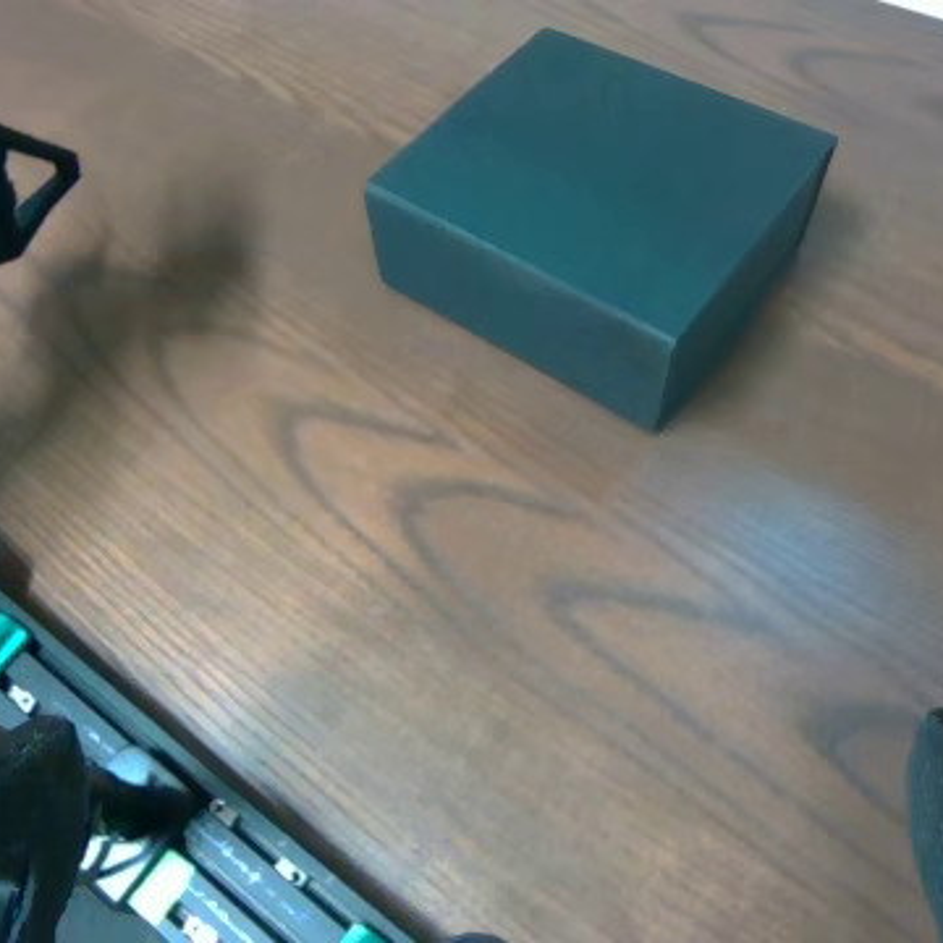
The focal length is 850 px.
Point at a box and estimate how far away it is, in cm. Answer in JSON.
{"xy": [588, 208], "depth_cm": 45.2}
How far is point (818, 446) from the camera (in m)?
0.466
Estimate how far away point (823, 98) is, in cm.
61.5
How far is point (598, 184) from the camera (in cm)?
46.0
